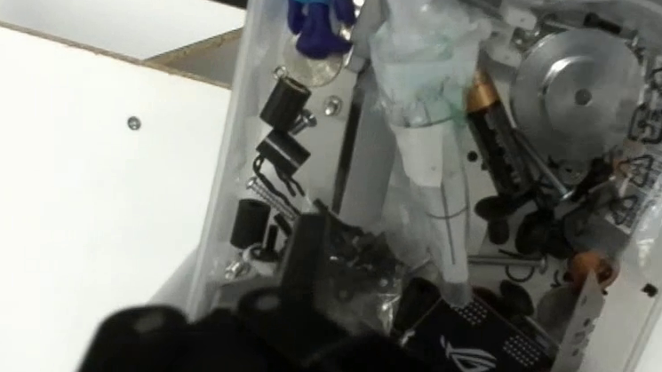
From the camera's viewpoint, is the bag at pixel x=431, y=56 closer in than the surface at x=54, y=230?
yes
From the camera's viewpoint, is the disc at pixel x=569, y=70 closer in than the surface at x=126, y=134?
yes
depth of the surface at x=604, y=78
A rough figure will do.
roughly 21 centimetres
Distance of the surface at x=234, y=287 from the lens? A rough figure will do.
roughly 24 centimetres
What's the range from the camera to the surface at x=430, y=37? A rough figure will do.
roughly 21 centimetres
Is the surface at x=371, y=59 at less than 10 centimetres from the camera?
no
